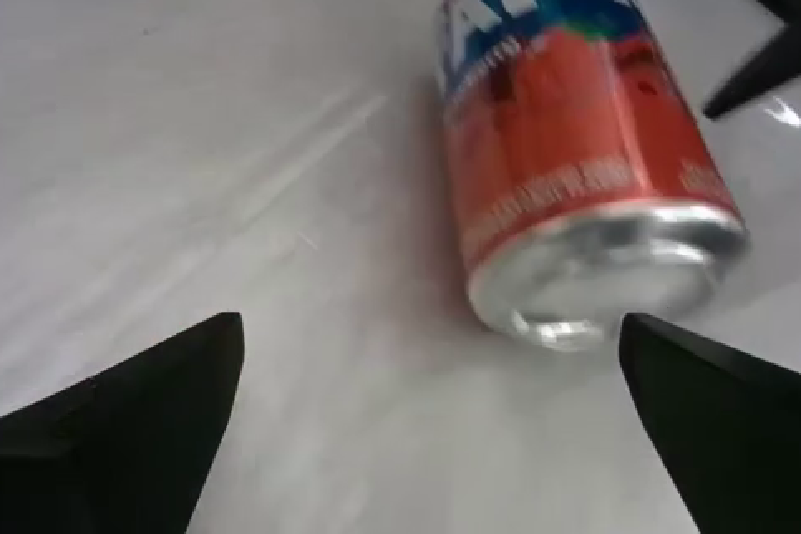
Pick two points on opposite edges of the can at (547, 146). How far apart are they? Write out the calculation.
True span: about 6.3 cm
Edges: (451, 192), (674, 86)
Span in the image = sqrt((674 - 451)^2 + (192 - 86)^2) = 247 px
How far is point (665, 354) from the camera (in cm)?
9.1
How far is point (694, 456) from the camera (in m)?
0.085
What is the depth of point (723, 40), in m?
0.352
